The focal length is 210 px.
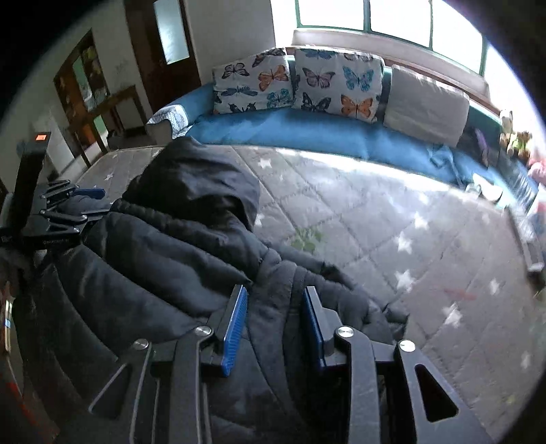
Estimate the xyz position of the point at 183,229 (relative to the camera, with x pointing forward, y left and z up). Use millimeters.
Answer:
(147, 70, 3)

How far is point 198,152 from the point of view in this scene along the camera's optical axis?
176mm

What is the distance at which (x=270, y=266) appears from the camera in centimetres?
13.4

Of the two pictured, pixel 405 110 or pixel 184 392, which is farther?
pixel 405 110

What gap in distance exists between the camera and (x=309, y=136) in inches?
34.11

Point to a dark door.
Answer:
(167, 44)

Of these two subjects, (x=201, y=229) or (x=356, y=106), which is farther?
(x=356, y=106)

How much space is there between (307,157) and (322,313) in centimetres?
26.2

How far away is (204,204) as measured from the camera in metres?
0.156

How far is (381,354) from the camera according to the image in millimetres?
64

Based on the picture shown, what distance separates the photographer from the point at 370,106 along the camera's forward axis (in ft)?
3.031

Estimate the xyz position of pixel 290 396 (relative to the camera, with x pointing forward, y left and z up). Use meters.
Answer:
(0.083, -0.008, -0.083)

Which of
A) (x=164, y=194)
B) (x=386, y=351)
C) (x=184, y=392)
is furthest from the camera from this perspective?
(x=164, y=194)

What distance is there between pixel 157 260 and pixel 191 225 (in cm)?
3.8

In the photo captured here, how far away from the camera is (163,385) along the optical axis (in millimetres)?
55

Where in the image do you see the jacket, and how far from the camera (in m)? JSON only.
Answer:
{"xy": [163, 246], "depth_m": 0.135}

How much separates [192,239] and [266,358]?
9.3 cm

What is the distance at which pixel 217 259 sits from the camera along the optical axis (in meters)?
0.134

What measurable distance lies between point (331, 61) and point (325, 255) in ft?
3.903
